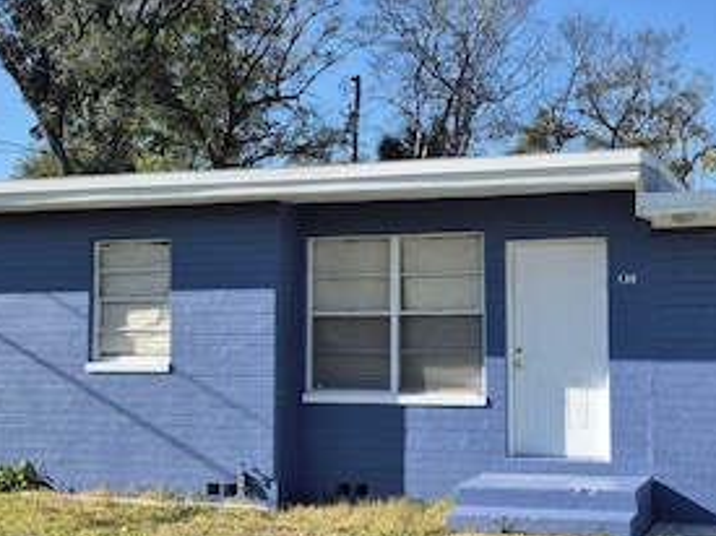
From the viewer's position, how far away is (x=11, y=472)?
10.6 metres

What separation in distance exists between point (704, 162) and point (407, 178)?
80.7 feet

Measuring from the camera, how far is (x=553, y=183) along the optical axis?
8767 millimetres

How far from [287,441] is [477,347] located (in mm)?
1907

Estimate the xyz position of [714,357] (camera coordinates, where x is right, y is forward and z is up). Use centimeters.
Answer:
(287, 866, -72)

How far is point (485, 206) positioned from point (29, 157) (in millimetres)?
24150

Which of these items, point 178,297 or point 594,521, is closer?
point 594,521

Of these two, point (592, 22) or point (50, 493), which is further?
point (592, 22)

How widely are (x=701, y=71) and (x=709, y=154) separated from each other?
248cm

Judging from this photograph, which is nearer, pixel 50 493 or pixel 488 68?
pixel 50 493

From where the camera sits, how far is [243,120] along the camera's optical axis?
29.6m

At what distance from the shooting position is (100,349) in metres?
10.5

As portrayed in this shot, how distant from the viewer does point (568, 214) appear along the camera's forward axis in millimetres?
9302

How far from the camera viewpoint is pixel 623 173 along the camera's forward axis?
27.8 ft

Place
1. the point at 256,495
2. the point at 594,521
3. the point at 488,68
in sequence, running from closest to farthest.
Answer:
the point at 594,521, the point at 256,495, the point at 488,68

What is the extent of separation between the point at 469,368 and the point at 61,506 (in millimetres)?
3768

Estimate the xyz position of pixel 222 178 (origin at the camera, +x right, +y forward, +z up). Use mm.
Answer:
(-1193, 9732, 795)

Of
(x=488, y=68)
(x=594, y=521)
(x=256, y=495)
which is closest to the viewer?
(x=594, y=521)

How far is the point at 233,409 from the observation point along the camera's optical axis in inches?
387

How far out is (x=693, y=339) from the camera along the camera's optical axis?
8.74 m

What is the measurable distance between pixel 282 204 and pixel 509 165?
2243 mm

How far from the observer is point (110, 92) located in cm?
2697

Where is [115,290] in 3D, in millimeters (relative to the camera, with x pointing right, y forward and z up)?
(-2309, 10536, -212)
